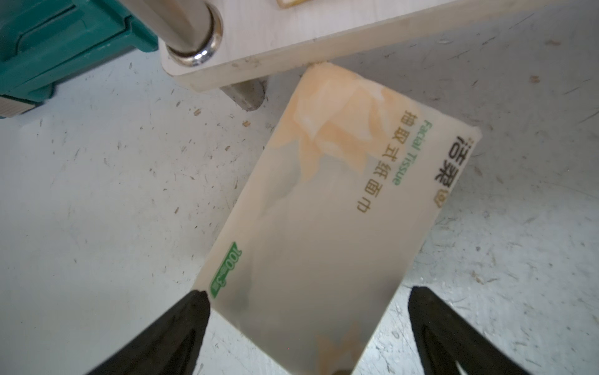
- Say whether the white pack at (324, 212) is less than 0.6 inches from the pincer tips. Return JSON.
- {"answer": false}
